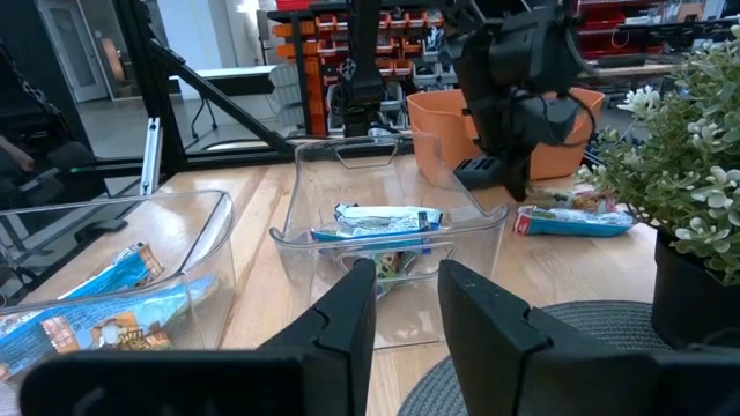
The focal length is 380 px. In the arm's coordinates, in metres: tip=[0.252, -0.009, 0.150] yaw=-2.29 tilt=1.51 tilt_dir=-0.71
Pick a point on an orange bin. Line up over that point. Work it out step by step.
Orange bin: at (441, 116)
Where the gripper would land: below the image
Error right in the image ≈ 0.075 m
Error up in the image ≈ 0.400 m
Image right, in the arm's axes = (cos(yaw), sin(yaw)) = (cos(-2.29), sin(-2.29)) = (-0.659, -0.752)
Image up, in the arm's axes = (-sin(yaw), cos(yaw)) = (0.752, -0.659)
Move = error right * image right + error up * image up = 0.075 * (-0.659, -0.752) + 0.400 * (0.752, -0.659) = (0.251, -0.320) m
Target = tip + move = (0.252, -0.009) + (0.251, -0.320) = (0.503, -0.329) m
Distance to move = sqrt(0.251^2 + (-0.320)^2) = 0.407 m
Lined up before the move (within 0.02 m)? 0.407 >= 0.02, so no
